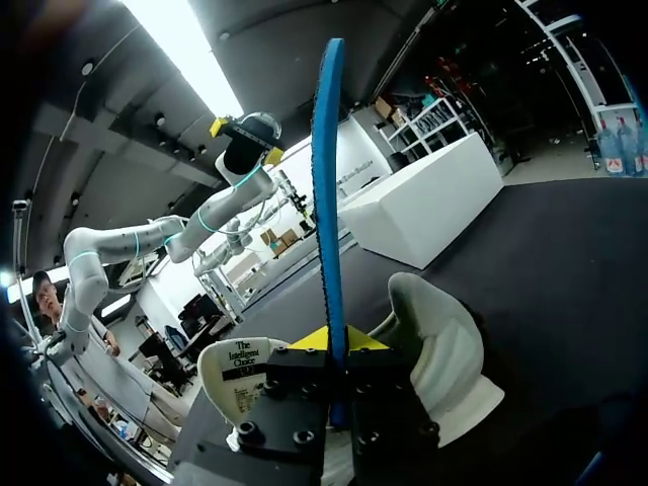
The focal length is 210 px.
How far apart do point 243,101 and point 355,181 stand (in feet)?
9.758

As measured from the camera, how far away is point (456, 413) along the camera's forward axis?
100mm

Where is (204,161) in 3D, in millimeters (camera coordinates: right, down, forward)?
(-2855, -1850, 3549)

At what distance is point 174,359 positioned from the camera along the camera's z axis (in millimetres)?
2800

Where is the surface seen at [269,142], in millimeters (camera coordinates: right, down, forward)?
(-124, -191, 332)

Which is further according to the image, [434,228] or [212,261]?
[212,261]

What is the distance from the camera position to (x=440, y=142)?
11.391 feet

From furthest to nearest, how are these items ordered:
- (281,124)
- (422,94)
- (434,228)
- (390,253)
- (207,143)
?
(281,124)
(207,143)
(422,94)
(390,253)
(434,228)

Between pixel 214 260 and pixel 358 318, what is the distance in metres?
1.722

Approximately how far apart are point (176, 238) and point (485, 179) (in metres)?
0.901

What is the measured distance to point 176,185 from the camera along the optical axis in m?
3.503

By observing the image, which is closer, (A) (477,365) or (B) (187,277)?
(A) (477,365)

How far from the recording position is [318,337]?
101 mm

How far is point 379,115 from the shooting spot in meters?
4.506

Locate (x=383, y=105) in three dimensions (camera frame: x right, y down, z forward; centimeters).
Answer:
(97.0, -318.3, 388.0)

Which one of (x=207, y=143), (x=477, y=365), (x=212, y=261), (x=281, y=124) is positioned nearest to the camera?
(x=477, y=365)

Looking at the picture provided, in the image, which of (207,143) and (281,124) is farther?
(281,124)

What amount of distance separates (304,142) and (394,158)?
2065mm

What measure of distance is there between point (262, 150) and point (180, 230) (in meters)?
0.504

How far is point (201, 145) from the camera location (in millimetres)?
3016

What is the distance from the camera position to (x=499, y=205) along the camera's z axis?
1.068 ft

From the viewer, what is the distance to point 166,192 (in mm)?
3363

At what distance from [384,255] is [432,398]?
0.433 meters
